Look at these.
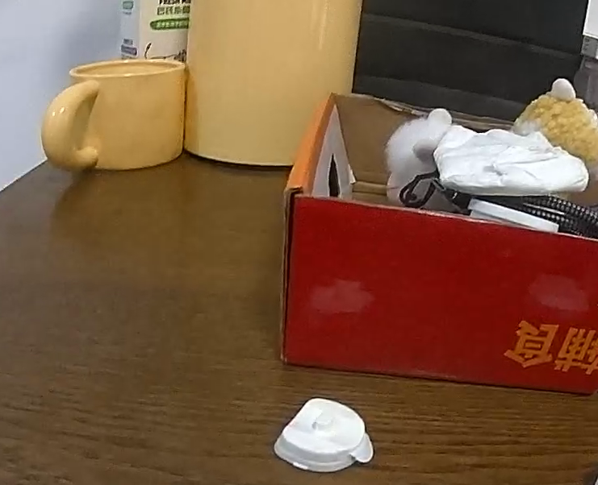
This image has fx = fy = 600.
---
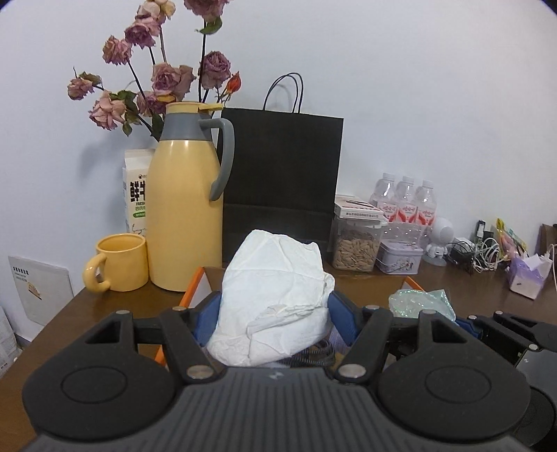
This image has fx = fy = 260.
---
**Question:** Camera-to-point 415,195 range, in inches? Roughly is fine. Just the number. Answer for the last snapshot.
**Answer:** 25

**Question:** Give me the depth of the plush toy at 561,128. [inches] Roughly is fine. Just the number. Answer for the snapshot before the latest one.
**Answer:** 13

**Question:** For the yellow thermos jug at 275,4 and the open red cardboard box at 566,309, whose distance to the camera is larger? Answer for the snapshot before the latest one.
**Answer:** yellow thermos jug

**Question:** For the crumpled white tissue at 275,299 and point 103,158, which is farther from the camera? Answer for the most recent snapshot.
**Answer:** point 103,158

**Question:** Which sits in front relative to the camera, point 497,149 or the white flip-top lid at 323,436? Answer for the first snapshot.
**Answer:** white flip-top lid at 323,436

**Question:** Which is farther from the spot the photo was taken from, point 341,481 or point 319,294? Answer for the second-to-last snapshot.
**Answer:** point 319,294

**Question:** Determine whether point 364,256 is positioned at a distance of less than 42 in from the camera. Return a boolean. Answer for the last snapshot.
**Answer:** true

